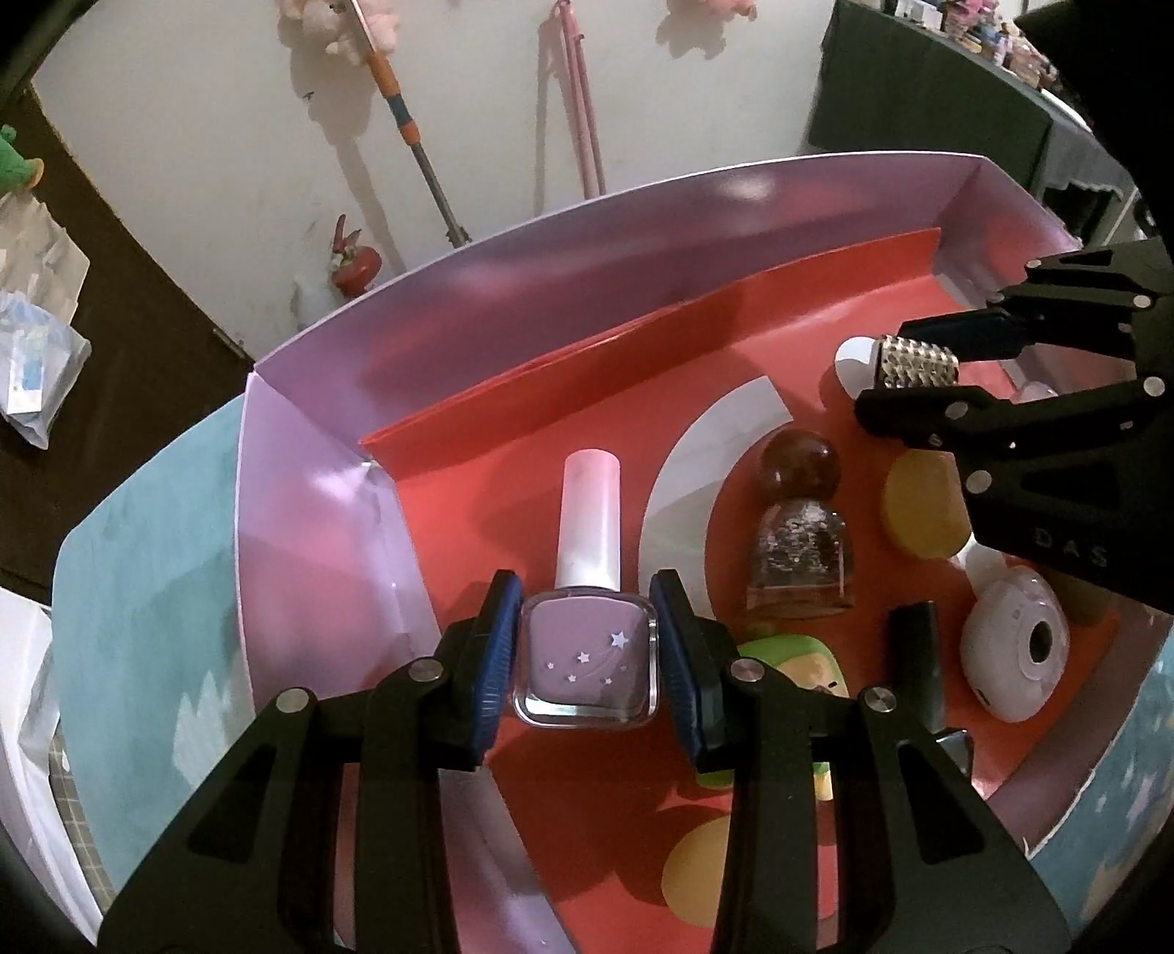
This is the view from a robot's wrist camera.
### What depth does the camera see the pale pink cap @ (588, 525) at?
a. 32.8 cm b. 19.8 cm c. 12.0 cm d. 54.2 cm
c

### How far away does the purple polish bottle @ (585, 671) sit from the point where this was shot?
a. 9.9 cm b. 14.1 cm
a

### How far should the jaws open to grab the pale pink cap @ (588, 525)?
1.6 cm.

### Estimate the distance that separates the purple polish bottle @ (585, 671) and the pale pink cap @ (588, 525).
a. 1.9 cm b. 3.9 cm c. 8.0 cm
b

